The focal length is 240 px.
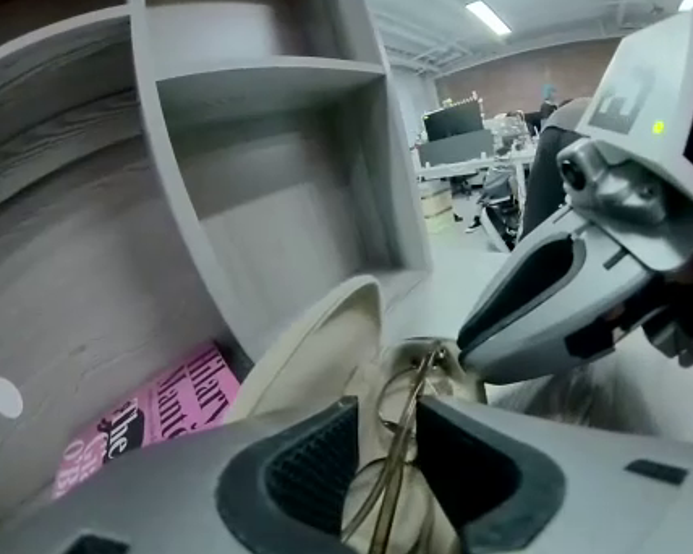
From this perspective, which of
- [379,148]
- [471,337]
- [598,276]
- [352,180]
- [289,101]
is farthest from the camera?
[352,180]

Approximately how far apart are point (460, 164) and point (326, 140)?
7.498 feet

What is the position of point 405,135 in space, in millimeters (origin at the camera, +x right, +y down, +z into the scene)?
(72, -184, 281)

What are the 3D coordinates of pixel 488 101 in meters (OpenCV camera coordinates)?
(2.518, -3.305, 3.435)

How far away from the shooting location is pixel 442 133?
215.9 cm

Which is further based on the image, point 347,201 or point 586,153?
point 347,201

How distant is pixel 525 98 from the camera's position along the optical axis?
2.938 m

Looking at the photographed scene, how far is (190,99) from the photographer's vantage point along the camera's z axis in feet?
0.556

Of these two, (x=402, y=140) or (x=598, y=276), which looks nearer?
(x=598, y=276)

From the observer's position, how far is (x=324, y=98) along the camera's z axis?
11.19 inches

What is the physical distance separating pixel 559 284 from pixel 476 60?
5505 mm

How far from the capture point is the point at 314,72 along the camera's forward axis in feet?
0.658

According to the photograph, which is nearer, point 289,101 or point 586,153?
point 586,153

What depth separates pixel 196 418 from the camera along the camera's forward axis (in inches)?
6.67

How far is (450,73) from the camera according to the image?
363.6 centimetres

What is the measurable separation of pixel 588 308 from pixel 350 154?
0.358 meters

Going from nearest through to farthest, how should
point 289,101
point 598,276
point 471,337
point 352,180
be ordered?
point 598,276 < point 471,337 < point 289,101 < point 352,180

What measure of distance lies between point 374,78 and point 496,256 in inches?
11.89

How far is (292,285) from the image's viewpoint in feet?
1.161

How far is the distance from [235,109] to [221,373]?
276 millimetres

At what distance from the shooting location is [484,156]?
1.902 metres

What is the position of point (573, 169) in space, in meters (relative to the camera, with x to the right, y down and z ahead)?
(0.109, -0.054, 0.082)

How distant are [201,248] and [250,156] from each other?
0.610ft
